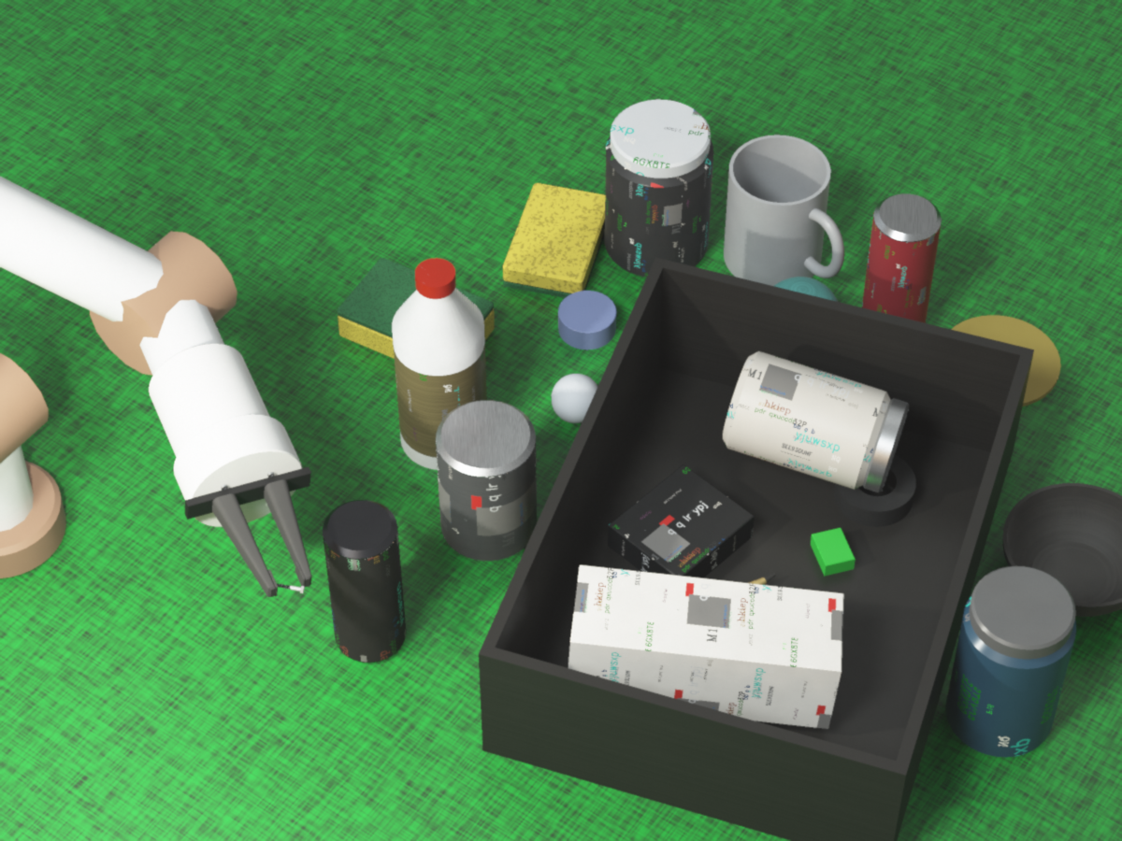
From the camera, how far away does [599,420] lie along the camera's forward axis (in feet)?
6.19

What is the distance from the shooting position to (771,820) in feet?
5.79

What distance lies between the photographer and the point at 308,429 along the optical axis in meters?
2.02

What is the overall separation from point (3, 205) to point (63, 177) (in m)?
0.48

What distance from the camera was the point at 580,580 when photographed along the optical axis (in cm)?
180.6

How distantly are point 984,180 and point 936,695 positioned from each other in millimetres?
583

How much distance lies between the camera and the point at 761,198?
215.1cm

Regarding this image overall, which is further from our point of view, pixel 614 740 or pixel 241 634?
pixel 241 634

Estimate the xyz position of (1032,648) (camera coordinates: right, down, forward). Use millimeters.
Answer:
(320, 154, 1719)

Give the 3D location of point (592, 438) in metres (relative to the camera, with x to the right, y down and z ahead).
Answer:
(0.023, 0.013, 1.877)

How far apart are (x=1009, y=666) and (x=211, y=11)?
41.04 inches

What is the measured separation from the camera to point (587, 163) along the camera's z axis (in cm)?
222.2

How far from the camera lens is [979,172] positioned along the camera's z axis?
2214mm

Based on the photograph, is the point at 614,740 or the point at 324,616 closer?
the point at 614,740

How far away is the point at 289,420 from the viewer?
202.9 cm

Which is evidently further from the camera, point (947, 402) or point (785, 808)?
point (947, 402)

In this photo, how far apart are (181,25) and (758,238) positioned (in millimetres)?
614

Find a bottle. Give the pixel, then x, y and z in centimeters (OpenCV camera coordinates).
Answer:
(436,357), at (-9.3, -4.7, 189.6)
